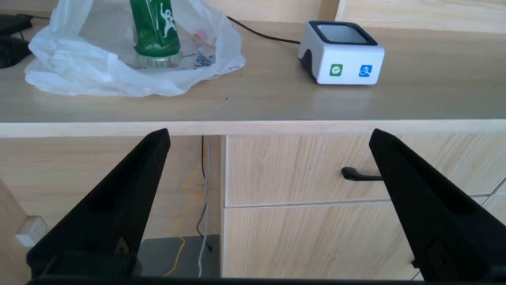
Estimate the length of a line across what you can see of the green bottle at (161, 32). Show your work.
Physical size ≈ 5.9 cm
Edge pixels: (135, 35), (176, 31)
Size in pixels = √((176 - 135)² + (35 - 31)²) = 41 px
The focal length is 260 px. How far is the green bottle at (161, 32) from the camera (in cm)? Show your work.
Depth = focal length · physical size / size in pixels = 260 · 5.9 / 41 = 37.4 cm
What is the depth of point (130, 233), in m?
0.084
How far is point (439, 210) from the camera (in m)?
0.080
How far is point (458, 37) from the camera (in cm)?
61.5
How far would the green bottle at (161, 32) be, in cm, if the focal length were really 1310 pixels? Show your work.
Depth = focal length · physical size / size in pixels = 1310 · 5.9 / 41 = 188.5 cm
